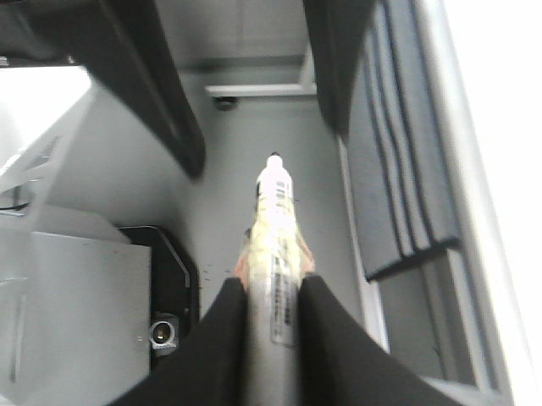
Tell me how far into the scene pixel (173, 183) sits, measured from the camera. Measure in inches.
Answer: 45.7
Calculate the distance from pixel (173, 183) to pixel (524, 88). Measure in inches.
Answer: 38.6
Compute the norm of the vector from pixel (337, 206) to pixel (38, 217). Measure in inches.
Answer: 30.8
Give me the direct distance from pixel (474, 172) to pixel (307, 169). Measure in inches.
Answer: 34.7
